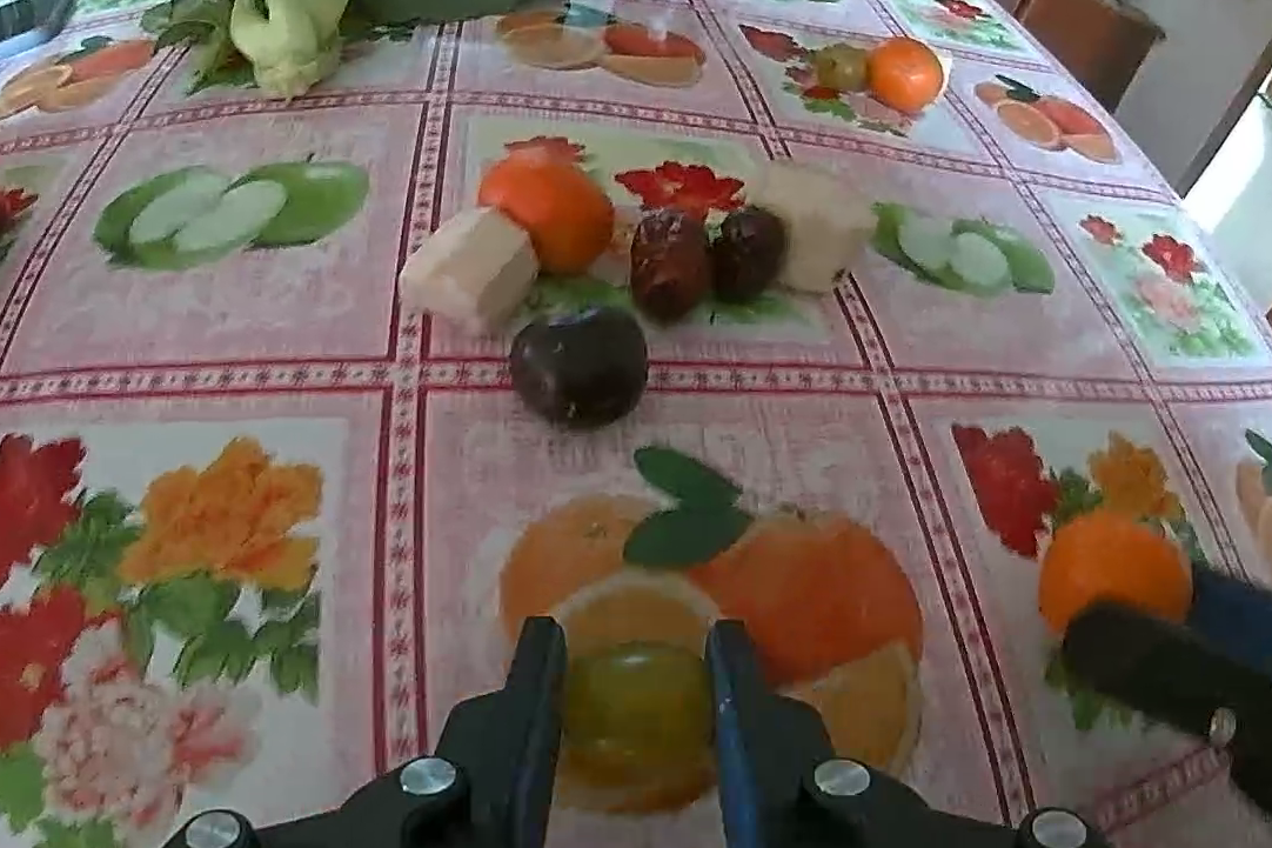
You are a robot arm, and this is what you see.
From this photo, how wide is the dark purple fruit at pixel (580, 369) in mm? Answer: 30 mm
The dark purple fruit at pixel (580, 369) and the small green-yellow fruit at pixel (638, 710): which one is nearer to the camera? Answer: the small green-yellow fruit
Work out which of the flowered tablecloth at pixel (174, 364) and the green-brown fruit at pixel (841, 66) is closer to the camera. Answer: the flowered tablecloth
